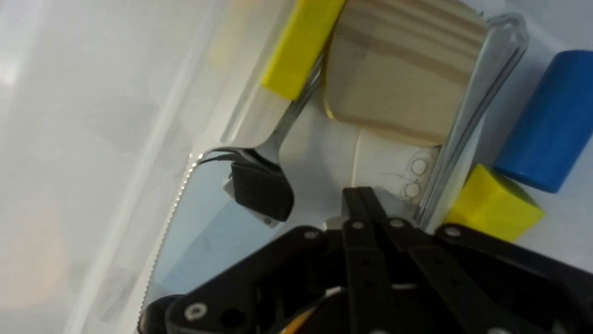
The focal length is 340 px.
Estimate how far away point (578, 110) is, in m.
0.163
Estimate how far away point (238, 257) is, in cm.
18.4
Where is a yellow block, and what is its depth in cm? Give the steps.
Position in the image: (304, 49)
Opposite edges: (281, 33), (320, 52)
Apparent size = sqrt((320 - 281)^2 + (52 - 33)^2) = 43 px
Physical size ≈ 1.7 cm
Distance from the camera = focal length * physical size / apparent size = 340 * 1.7 / 43 = 13.4 cm
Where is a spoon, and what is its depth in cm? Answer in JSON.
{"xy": [282, 128], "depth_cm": 16.6}
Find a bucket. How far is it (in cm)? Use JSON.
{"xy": [481, 92], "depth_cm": 16.6}
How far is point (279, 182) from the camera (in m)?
0.166
